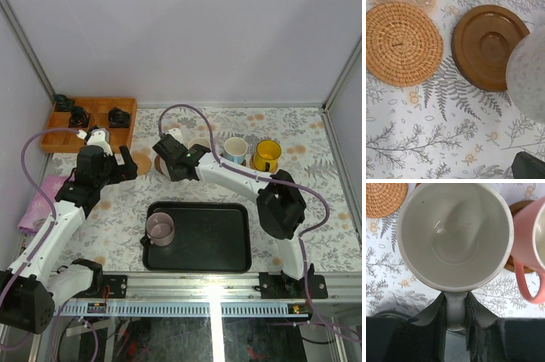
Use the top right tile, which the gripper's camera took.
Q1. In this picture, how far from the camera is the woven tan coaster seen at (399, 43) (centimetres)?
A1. Around 32.6 cm.

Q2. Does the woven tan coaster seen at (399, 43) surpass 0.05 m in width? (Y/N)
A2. Y

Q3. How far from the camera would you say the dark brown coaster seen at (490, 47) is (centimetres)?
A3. Its depth is about 35.7 cm.

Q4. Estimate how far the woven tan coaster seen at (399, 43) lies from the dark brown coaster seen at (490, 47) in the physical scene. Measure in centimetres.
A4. approx 11.3 cm

